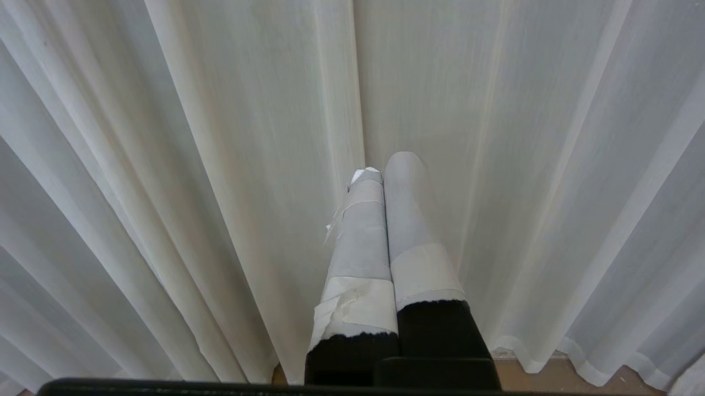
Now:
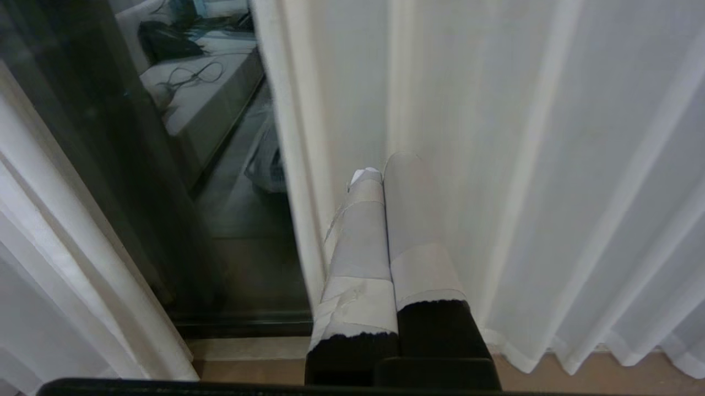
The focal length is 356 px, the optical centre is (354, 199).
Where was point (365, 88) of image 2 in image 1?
[169, 101]
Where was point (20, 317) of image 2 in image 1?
out of view
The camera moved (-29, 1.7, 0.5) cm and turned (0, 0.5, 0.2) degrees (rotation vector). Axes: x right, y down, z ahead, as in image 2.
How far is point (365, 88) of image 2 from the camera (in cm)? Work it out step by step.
Match in image 1: (169, 101)
Lens distortion: small
Without the rotation = (169, 101) rotated by (0, -0.5, -0.2) degrees = (165, 101)
Parallax in x = 165 − 365 = -200 px
Pixels from centre = 165 − 354 = -189 px
Depth = (focal length × move right − pixels from centre × move ahead) ÷ parallax = (356 × (-29) − (-189) × 0.5) ÷ (-200) = (-10324 − (-94.5)) ÷ (-200) = -10229.5 ÷ (-200) = 51.1 cm
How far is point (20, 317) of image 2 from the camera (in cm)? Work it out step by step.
Match in image 1: out of view, so can't triangulate
Depth ≈ 74.3 cm
